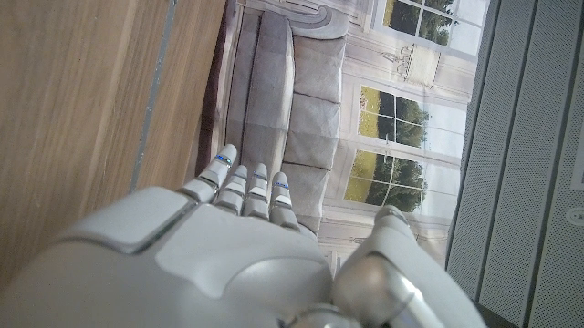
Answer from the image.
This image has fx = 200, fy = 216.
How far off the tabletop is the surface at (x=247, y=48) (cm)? 8.1
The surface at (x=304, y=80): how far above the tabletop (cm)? 25.3
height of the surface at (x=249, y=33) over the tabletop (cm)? 7.8
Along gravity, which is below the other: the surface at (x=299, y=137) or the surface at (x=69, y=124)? surface at (x=69, y=124)
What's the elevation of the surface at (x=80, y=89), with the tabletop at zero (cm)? 0.0
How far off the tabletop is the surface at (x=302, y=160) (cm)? 29.8
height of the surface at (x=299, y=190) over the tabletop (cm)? 31.4
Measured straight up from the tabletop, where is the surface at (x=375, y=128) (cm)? 49.4
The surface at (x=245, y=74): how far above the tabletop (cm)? 9.0
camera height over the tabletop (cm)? 15.6
